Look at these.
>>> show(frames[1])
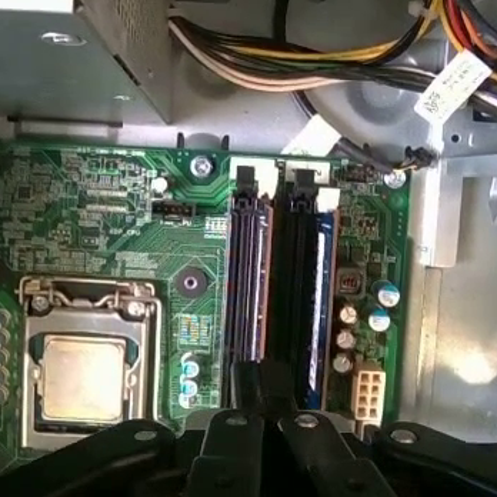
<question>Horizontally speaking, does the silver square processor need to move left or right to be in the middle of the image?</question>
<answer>Right</answer>
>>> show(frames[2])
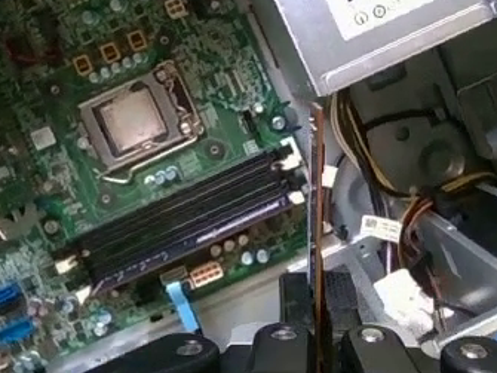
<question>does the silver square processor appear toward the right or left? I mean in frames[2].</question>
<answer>Left</answer>
